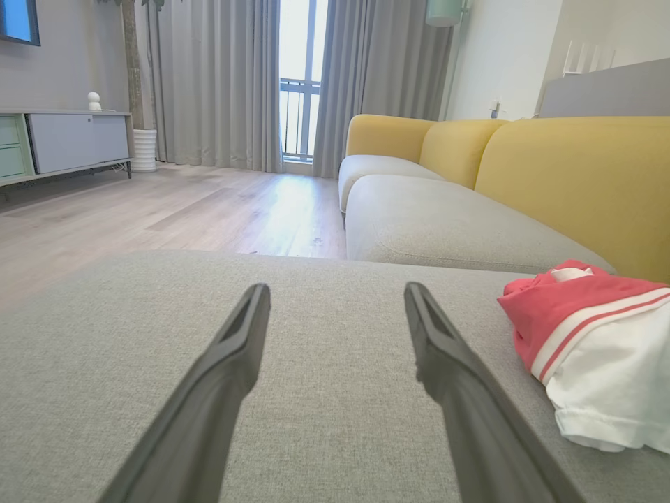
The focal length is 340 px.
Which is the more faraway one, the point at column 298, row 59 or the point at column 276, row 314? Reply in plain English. From the camera's viewpoint, the farther of the point at column 298, row 59 and the point at column 276, row 314 is the point at column 298, row 59.
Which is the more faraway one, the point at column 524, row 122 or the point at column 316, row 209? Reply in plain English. From the camera's viewpoint, the farther of the point at column 524, row 122 and the point at column 316, row 209 is the point at column 316, row 209.
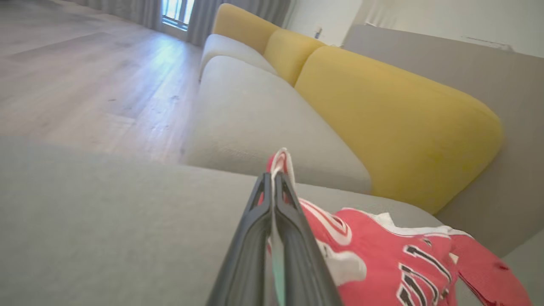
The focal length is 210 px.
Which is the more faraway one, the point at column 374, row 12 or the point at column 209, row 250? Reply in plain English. From the camera's viewpoint, the farther of the point at column 374, row 12 and the point at column 209, row 250 is the point at column 374, row 12.
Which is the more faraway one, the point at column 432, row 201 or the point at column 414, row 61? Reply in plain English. From the camera's viewpoint, the farther of the point at column 432, row 201 and the point at column 414, row 61 is the point at column 414, row 61.
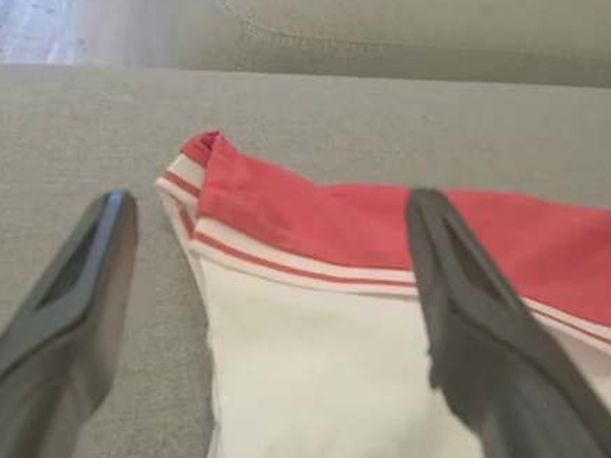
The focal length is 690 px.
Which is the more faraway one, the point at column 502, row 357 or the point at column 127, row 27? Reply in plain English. From the camera's viewpoint, the farther of the point at column 502, row 357 and the point at column 127, row 27 is the point at column 127, row 27.
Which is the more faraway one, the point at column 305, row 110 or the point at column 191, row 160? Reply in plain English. From the camera's viewpoint, the farther of the point at column 305, row 110 and the point at column 191, row 160 is the point at column 305, row 110.
